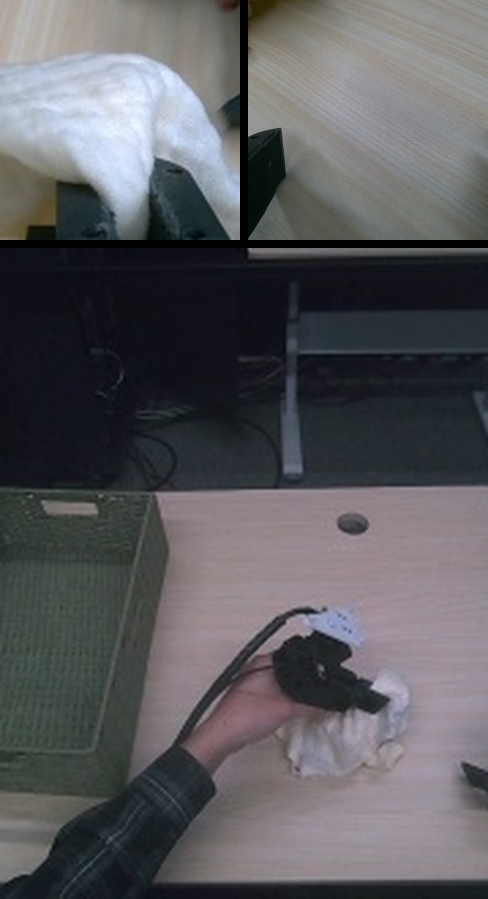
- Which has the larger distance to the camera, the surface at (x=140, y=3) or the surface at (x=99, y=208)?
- the surface at (x=140, y=3)
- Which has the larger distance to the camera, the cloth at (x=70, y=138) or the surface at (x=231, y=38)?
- the surface at (x=231, y=38)
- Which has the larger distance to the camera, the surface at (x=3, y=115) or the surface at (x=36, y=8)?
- the surface at (x=36, y=8)
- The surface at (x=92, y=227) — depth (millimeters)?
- roughly 81 millimeters
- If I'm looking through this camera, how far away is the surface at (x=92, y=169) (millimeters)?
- roughly 93 millimeters
